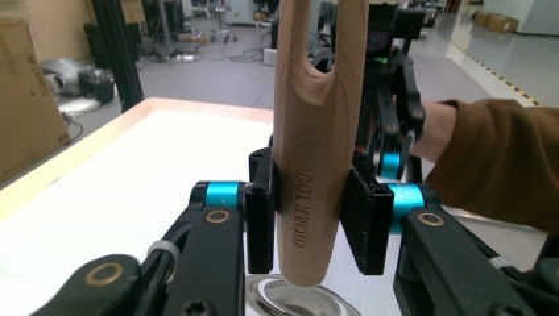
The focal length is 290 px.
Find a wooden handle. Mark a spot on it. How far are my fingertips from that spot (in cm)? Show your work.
Where the fingertips would meet: at (304, 176), depth ≈ 11.4 cm
Wooden handle: at (317, 95), depth ≈ 7.8 cm
Forward = object depth − fingertip depth = 7.8 − 11.4 = -3.6 cm
Right of the fingertips ≈ 0.1 cm
Down from the fingertips ≈ -2.5 cm
Distance = √(forward² + right² + down²) = √((-3.6)² + 0.1² + (-2.5)²) = 4.4 cm
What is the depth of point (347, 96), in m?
0.08
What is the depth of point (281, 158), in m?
0.09
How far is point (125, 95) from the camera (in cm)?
133.1
